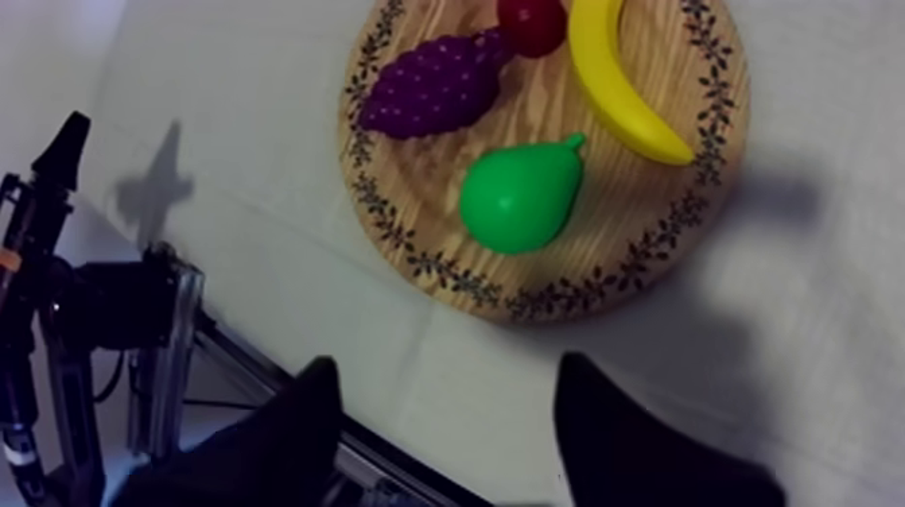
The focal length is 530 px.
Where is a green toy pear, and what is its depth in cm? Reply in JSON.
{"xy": [523, 180], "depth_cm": 29.6}
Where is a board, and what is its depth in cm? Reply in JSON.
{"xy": [648, 205], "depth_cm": 30.6}
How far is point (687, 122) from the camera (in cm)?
29.4
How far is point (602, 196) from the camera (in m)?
0.325
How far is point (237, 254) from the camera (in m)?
0.479
